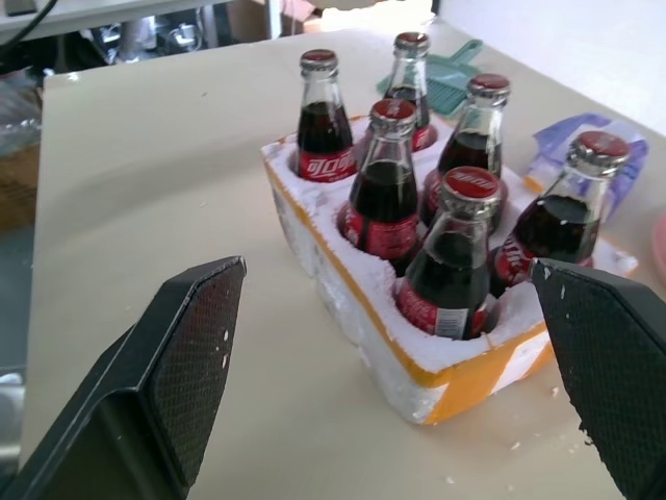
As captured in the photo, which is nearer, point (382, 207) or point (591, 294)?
point (591, 294)

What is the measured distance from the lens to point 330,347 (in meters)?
0.341

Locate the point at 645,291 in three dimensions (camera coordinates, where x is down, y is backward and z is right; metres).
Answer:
(0.008, -0.074, 0.058)

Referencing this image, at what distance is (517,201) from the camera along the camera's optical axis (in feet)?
0.973

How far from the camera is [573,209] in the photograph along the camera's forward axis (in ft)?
0.757

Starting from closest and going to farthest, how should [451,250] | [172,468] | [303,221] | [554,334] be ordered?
[172,468] → [554,334] → [451,250] → [303,221]

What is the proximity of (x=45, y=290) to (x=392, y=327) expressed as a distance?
0.356m

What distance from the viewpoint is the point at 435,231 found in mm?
214

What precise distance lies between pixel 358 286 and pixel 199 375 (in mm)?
188

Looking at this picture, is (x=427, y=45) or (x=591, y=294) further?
(x=427, y=45)

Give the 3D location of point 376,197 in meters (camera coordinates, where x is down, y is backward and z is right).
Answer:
(-0.033, -0.262, 0.031)

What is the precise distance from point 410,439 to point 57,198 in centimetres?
48.0

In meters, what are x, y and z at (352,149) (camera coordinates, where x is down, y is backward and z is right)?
(-0.081, -0.332, 0.020)

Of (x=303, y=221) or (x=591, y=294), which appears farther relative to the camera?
(x=303, y=221)

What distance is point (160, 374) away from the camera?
0.061 meters

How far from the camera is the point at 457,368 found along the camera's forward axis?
0.727 feet

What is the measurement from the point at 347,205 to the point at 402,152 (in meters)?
0.073

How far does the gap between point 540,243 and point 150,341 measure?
0.237 meters

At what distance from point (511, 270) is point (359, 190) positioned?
0.109 meters

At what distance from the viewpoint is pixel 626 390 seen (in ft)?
0.221

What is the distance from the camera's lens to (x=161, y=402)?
6.0cm

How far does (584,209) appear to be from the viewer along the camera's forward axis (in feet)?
0.754

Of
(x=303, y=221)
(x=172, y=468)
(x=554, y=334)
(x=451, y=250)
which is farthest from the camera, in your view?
(x=303, y=221)
